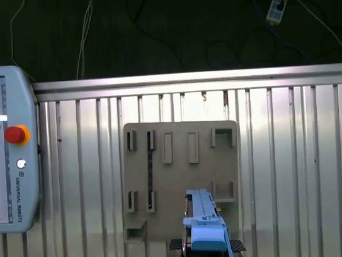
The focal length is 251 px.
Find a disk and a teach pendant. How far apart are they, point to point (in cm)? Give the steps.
Disk: at (150, 170), depth ≈ 45.5 cm
Teach pendant: at (7, 152), depth ≈ 44.3 cm
Difference across the image ≈ 25.9 cm
Depth difference = 45.5 − 44.3 = 1.2 cm
Distance = √(difference across the image² + depth difference²) = √(25.9² + 1.2²) = 25.9 cm
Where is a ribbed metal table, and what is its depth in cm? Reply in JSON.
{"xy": [303, 177], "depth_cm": 45.6}
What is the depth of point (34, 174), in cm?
43.8
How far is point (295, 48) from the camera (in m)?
1.278
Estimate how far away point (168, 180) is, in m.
0.459
